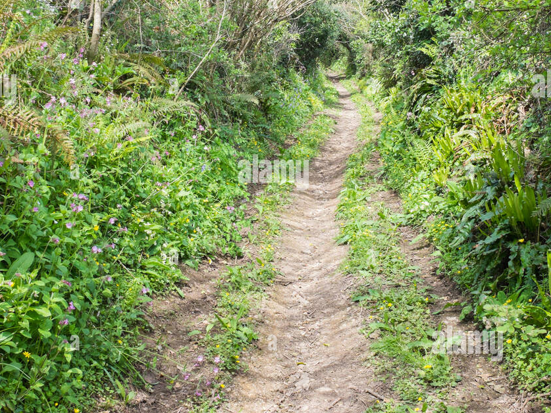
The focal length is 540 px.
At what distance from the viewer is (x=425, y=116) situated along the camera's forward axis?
9.42 metres

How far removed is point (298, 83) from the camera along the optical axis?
18.7 m

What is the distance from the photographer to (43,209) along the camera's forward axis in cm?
377

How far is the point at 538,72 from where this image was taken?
535 centimetres

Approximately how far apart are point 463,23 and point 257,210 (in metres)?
3.71

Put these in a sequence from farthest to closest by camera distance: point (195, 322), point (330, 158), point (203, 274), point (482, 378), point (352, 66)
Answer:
1. point (352, 66)
2. point (330, 158)
3. point (203, 274)
4. point (195, 322)
5. point (482, 378)

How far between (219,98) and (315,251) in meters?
3.61

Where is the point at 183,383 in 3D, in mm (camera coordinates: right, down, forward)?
(-667, 1289, 3960)

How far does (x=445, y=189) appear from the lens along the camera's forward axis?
6.99 meters

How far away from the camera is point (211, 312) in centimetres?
496

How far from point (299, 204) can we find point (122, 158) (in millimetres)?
3771

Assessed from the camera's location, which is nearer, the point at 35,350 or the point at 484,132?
the point at 35,350

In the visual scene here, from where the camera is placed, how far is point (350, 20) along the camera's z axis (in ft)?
106

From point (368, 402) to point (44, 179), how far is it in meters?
2.84

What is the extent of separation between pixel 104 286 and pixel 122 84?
3.44 meters

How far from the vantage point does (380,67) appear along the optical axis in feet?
61.6

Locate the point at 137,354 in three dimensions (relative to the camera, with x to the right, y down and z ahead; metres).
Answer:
(-1.02, 1.10, 4.04)

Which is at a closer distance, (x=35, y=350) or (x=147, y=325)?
(x=35, y=350)

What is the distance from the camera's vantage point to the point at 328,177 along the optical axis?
10478mm

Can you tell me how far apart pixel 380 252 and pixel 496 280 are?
1619 millimetres

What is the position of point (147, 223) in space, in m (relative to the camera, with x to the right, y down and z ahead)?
(-1.23, 0.16, 5.23)

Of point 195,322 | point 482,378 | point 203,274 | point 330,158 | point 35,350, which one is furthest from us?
point 330,158

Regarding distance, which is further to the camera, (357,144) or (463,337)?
(357,144)
